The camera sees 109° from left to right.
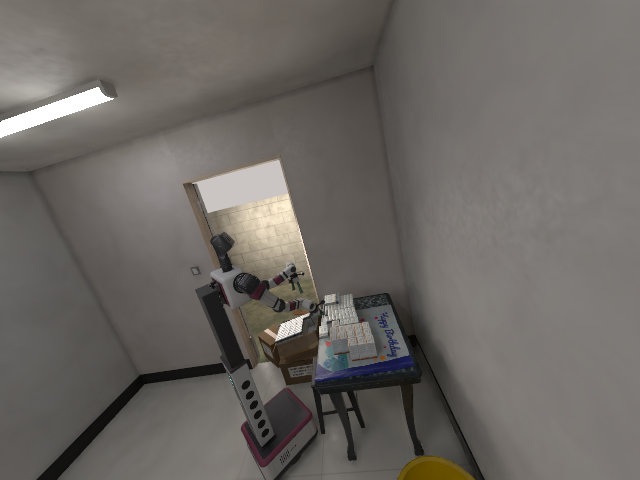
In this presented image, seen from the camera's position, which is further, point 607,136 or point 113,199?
point 113,199

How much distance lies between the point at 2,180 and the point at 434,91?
10.790 feet

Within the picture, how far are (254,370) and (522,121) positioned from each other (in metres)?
2.874

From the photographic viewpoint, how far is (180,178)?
2.017 m

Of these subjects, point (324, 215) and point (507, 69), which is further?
point (324, 215)

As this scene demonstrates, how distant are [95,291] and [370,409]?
295.2 cm

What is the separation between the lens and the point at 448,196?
92.6 centimetres

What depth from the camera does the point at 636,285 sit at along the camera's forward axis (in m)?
0.356

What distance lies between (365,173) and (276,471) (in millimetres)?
2173

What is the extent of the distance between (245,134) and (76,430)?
3030mm

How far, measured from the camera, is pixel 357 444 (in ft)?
5.253

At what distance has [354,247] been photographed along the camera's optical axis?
2071 millimetres

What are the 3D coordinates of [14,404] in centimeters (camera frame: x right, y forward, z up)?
(-233.2, 174.5, -125.6)

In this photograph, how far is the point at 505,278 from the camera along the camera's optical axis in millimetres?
674

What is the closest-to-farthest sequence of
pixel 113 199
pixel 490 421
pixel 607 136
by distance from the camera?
pixel 607 136 → pixel 490 421 → pixel 113 199

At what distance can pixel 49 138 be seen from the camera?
1.561 m

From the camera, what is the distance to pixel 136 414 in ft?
7.608

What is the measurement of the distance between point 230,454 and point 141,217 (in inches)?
84.00

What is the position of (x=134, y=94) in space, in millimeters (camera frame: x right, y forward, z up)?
(-1045, 1289, 820)

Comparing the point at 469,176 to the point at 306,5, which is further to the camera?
the point at 306,5

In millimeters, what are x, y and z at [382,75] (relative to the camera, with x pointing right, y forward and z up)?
(409, 1497, 1077)

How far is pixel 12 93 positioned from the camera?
103.8 centimetres

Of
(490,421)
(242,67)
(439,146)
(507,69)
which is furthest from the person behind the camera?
(242,67)
